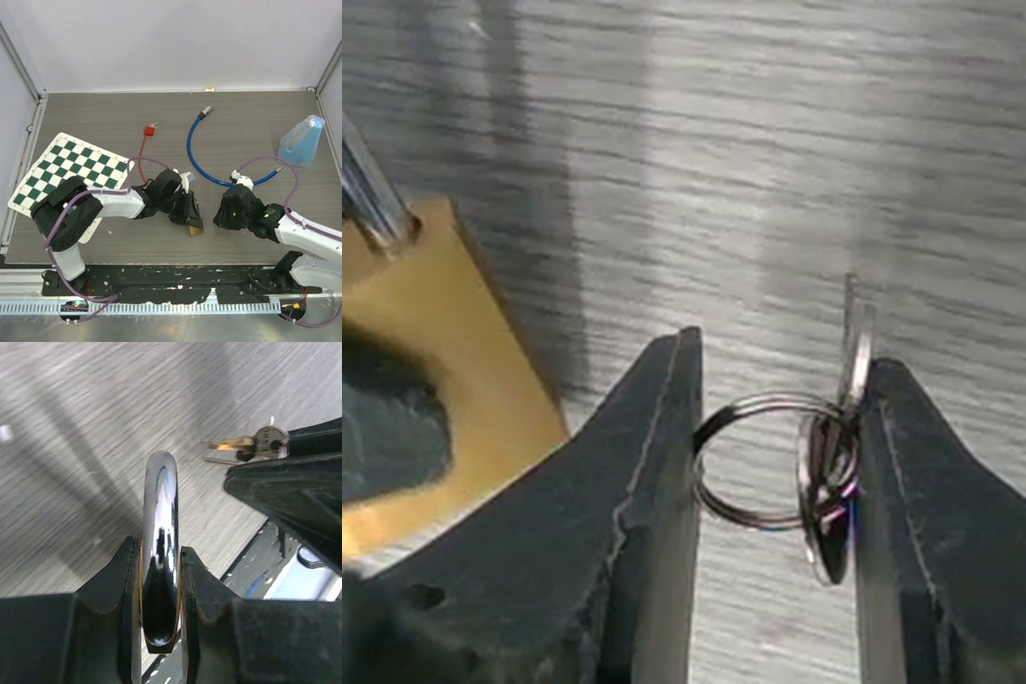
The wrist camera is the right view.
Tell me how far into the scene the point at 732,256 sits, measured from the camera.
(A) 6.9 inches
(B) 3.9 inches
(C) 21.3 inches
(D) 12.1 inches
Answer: (A) 6.9 inches
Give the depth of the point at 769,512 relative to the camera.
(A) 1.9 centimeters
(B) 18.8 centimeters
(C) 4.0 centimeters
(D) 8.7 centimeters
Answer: (B) 18.8 centimeters
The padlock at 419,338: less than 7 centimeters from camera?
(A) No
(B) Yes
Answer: (A) No
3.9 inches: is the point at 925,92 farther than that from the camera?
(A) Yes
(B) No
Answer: (A) Yes
